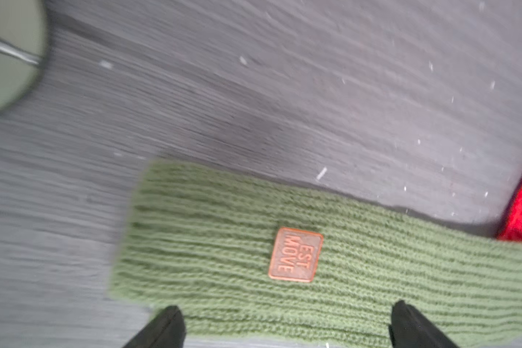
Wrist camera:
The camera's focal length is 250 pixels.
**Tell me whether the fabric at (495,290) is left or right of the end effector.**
right

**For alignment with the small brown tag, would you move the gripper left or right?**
right

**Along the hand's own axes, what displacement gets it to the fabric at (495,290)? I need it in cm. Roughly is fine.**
19 right, 10 down, 10 forward

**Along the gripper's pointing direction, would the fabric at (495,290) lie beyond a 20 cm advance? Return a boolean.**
false

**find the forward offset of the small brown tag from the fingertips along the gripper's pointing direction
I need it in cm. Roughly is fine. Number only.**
6

